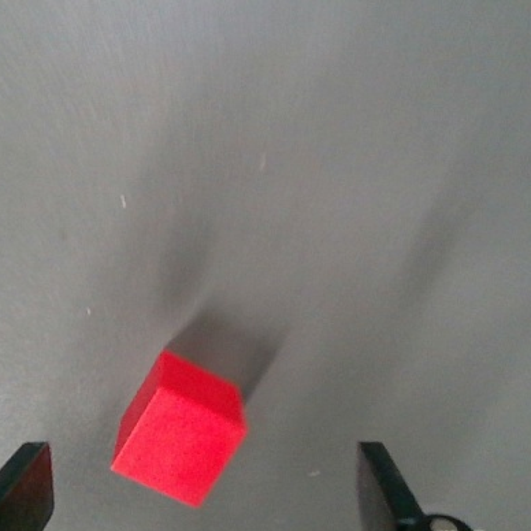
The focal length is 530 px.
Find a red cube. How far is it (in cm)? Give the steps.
Pixel: (184, 430)
Endpoints: (151, 487), (211, 373)
Apparent span = sqrt((211 - 151)**2 + (487 - 373)**2) = 129 px
Physical span ~ 4.5 cm
Distance = focal length * physical span / apparent span = 530 * 4.5 / 129 = 18.5 cm
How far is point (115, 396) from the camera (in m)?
0.204
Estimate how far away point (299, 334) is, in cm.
20.4
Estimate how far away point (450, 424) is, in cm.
21.9
